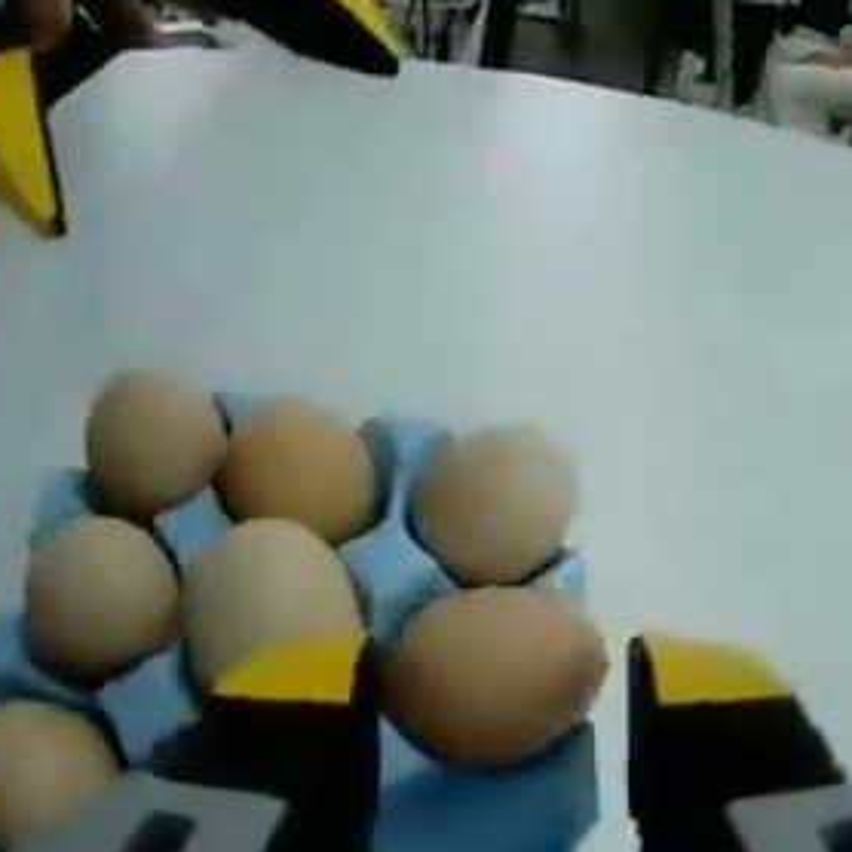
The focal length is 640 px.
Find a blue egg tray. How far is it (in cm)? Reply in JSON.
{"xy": [467, 838], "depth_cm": 10.3}
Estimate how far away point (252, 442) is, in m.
0.148
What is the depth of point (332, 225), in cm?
31.0
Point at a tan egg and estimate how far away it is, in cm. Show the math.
Position in the image: (491, 501)
Edge pixels: (440, 558), (550, 448)
Apparent size = sqrt((550 - 440)^2 + (558 - 448)^2) = 156 px
True size ≈ 3.8 cm
Distance from the camera = focal length * true size / apparent size = 640 * 3.8 / 156 = 15.6 cm
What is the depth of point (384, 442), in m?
0.174
